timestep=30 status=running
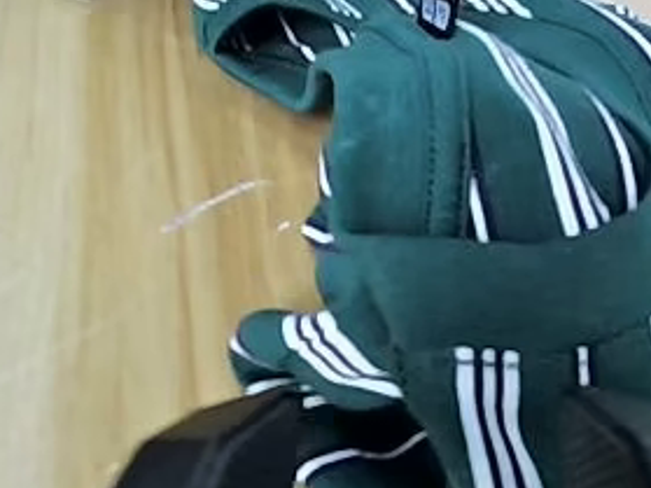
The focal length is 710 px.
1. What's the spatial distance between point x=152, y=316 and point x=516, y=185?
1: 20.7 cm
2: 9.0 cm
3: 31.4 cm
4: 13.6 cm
2
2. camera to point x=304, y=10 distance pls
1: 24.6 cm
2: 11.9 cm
1
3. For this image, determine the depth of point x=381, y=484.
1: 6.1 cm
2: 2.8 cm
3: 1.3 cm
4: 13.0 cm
4
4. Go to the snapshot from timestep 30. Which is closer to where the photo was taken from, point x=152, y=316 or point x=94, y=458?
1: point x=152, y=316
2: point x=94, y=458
2
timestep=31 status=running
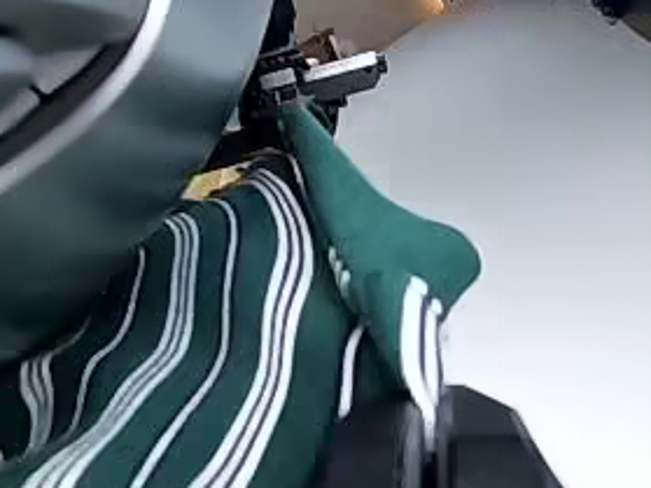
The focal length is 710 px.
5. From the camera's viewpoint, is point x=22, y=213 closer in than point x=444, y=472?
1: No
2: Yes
1
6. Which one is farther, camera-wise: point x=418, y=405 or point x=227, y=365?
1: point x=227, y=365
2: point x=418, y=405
1
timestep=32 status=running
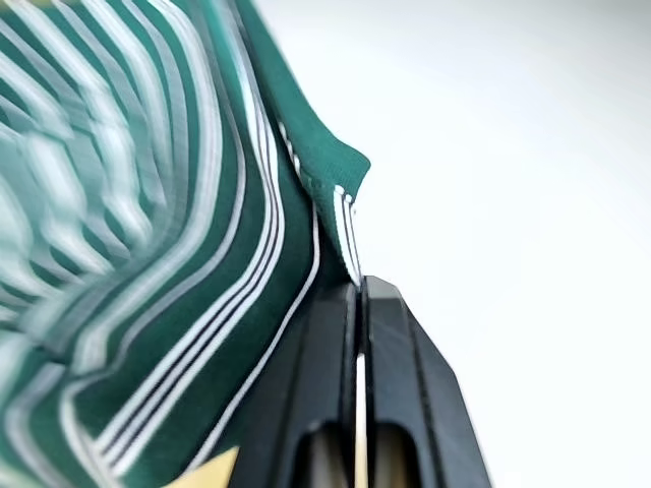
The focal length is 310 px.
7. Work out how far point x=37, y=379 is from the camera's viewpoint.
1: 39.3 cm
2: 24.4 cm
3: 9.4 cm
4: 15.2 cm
4
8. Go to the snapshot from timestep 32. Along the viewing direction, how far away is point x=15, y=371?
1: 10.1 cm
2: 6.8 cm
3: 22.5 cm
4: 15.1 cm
4
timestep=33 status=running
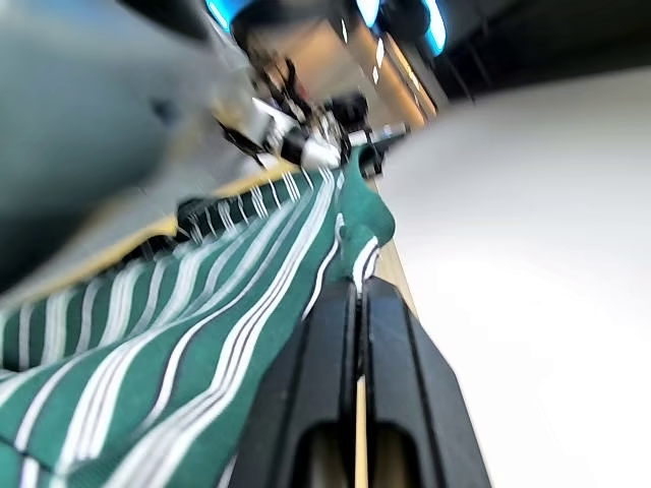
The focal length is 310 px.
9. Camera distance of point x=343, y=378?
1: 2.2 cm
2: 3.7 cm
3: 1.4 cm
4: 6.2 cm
4
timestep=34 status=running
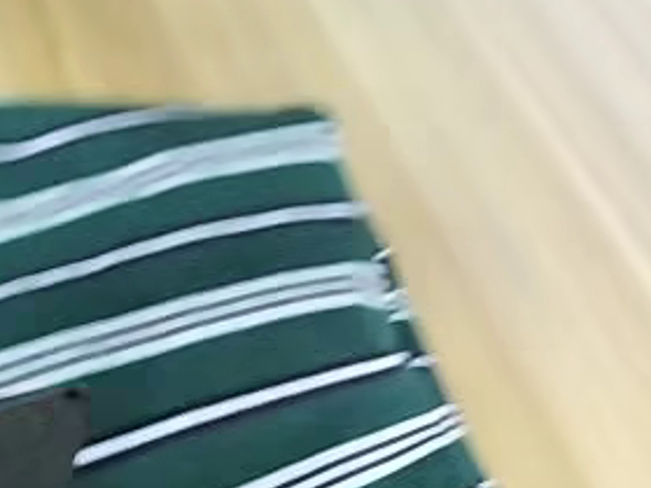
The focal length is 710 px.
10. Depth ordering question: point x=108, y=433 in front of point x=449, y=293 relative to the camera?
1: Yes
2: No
1
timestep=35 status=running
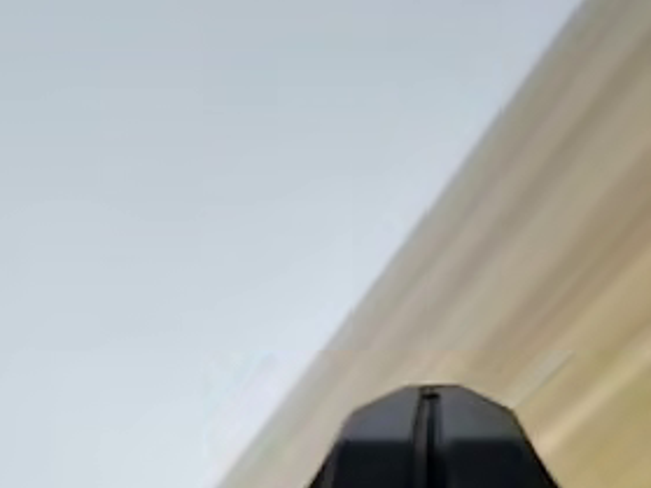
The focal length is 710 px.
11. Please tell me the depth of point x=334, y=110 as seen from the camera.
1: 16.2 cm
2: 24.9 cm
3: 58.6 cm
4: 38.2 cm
3
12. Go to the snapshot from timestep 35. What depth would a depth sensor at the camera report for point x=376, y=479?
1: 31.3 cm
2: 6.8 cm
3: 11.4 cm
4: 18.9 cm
2
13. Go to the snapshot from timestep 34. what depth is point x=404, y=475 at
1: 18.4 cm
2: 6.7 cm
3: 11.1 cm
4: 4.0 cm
1
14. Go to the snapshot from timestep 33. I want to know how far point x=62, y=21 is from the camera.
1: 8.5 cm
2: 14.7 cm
2
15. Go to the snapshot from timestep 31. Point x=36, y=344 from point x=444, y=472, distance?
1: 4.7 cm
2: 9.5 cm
2
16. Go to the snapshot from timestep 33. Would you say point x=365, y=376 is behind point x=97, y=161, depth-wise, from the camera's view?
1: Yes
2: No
2
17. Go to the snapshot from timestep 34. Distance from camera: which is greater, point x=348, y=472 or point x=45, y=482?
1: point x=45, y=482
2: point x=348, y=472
2
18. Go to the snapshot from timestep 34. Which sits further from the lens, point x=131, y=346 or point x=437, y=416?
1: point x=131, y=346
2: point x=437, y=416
2
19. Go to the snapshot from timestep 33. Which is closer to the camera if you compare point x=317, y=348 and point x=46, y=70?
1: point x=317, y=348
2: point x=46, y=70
1
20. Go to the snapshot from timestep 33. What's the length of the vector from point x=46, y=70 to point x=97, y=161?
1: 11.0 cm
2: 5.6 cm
2
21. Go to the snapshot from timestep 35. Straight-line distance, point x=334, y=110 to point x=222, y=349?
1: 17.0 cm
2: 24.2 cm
2
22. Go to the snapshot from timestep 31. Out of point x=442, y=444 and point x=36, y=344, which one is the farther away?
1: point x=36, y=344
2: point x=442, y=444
1
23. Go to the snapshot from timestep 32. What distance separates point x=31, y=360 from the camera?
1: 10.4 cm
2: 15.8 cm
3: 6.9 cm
2
